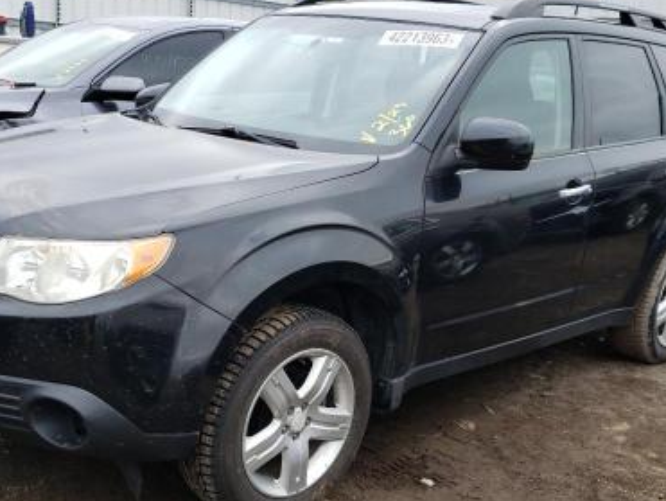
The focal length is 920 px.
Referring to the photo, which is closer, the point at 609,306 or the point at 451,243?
the point at 451,243

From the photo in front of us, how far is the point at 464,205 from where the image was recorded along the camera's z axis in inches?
140

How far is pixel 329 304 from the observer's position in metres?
3.34

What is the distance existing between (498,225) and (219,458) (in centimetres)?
152

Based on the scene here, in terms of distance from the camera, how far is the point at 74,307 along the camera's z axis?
2.62 m

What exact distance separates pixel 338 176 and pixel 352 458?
105cm

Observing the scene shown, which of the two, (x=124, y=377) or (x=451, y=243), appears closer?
(x=124, y=377)

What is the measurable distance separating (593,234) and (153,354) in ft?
7.90

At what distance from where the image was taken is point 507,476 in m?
3.77

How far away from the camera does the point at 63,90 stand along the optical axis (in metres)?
6.23

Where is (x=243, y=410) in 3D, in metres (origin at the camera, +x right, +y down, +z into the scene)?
(-0.29, 0.51, 2.89)

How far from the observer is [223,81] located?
4.22m

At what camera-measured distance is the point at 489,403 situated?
4.53 m

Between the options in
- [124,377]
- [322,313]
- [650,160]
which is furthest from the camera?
[650,160]

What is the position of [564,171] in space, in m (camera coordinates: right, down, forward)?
(1.02, -0.34, 4.08)

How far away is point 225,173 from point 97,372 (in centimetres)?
85

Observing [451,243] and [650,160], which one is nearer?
[451,243]

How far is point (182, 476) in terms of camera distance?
314 cm

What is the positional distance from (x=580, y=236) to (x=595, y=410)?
979 millimetres

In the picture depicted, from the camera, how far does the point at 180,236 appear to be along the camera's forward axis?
2.75 metres

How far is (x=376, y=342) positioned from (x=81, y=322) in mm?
1227

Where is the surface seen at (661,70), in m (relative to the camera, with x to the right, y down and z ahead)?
(1.75, -0.95, 5.02)

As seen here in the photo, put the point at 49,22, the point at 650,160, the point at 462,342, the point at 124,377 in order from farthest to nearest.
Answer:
the point at 49,22
the point at 650,160
the point at 462,342
the point at 124,377
